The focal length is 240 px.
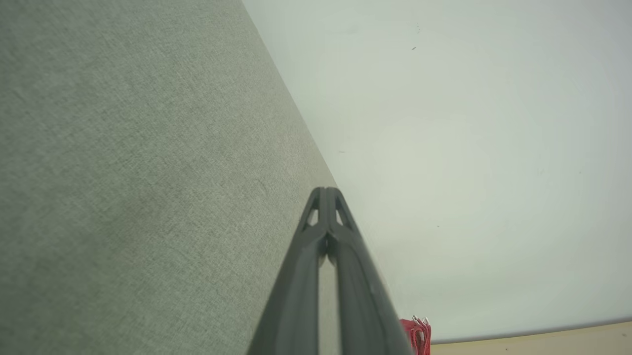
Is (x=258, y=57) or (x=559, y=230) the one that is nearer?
(x=258, y=57)

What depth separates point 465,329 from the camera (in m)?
1.125

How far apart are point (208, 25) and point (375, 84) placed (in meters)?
0.424

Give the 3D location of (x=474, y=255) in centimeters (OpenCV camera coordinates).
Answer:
(56.6, 24.7, 85.3)

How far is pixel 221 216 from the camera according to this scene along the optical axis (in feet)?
0.610

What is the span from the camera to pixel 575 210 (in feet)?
2.166

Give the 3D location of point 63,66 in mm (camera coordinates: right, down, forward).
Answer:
(-133, -63, 116)

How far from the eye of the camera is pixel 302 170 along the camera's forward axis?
1.147ft

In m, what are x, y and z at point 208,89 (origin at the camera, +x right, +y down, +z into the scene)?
(-0.097, -0.087, 0.210)

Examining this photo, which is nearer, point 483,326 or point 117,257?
point 117,257

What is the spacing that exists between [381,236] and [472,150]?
0.396 m

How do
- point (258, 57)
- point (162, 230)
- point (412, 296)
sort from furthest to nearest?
point (412, 296)
point (258, 57)
point (162, 230)

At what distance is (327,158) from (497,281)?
0.855 meters

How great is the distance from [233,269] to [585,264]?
118.6cm

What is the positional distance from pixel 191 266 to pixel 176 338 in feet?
0.136

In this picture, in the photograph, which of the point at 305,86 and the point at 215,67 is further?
the point at 305,86

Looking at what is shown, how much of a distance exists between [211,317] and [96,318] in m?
0.067

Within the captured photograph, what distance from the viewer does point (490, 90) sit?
0.549 metres

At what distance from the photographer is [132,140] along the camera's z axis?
0.458 ft

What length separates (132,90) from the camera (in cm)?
14.7

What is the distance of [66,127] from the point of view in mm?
112

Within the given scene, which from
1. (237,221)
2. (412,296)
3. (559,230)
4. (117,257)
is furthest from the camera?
(412,296)

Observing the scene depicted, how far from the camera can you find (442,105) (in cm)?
58.4
